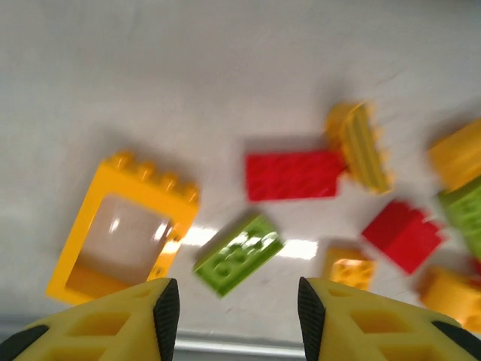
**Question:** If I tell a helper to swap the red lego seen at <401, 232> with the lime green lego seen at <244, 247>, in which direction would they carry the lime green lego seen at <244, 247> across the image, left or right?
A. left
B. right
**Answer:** B. right

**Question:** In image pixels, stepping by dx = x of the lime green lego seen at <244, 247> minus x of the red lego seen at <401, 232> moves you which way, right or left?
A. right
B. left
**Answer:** B. left

